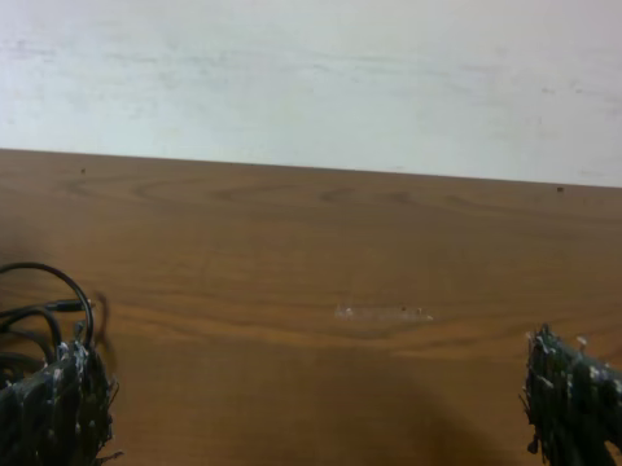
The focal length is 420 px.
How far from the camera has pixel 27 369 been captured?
0.954ft

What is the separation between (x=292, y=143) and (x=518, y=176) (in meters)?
0.336

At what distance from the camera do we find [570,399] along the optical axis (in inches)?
2.98

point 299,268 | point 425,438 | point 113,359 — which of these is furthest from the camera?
point 299,268

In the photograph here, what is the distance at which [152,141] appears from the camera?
23.73 inches

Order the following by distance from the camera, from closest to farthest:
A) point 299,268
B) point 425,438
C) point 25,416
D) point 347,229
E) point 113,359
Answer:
point 25,416
point 425,438
point 113,359
point 299,268
point 347,229

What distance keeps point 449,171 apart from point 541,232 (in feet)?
0.551

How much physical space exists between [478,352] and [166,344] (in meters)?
0.239

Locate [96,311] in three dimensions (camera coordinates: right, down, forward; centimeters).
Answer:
(-17.7, 6.5, 34.6)

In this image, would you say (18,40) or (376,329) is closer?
(376,329)

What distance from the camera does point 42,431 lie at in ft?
0.241

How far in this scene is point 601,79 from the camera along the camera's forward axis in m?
0.545

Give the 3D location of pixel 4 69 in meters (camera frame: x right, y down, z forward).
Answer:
(-0.412, -0.220, 0.557)

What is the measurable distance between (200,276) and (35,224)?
8.43 inches

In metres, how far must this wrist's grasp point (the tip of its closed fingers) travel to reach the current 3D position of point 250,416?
0.198

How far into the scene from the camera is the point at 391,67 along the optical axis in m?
0.544

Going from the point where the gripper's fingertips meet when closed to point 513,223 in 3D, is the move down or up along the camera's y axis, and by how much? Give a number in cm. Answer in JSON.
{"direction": "up", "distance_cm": 4.6}

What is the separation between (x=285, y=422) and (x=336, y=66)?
439 millimetres

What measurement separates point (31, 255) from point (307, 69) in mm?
384

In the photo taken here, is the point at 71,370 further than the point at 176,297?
No

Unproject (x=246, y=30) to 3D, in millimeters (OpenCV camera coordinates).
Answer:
(-80, -255, 525)

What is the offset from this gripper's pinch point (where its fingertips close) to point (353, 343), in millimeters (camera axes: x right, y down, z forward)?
(33, 52, 233)

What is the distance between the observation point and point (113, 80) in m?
0.560

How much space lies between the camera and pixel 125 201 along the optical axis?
19.88 inches

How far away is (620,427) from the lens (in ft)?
0.214

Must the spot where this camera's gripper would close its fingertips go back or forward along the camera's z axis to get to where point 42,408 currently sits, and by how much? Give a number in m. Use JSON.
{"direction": "back", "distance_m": 0.021}

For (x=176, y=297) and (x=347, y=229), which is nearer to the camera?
(x=176, y=297)
